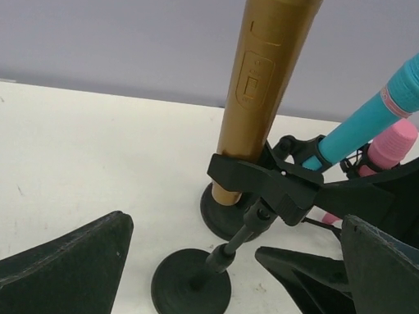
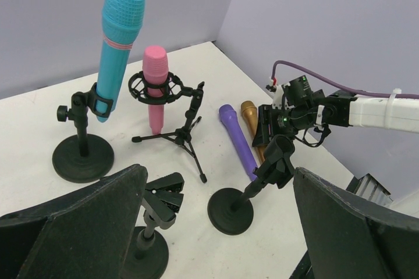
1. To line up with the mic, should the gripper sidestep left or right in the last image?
left
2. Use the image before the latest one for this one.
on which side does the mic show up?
right
